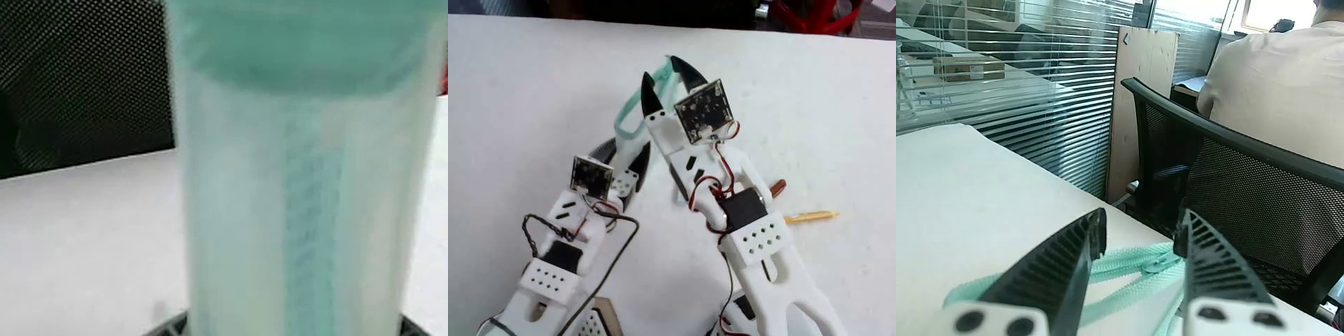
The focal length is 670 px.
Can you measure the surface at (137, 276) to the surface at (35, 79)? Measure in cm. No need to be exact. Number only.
33
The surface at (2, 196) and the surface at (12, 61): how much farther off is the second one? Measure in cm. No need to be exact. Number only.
17
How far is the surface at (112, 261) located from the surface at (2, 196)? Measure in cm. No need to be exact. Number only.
12
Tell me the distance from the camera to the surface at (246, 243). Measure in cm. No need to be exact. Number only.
9
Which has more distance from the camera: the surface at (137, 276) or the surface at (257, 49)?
surface at (137, 276)
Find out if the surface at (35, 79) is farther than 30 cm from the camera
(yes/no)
Yes.
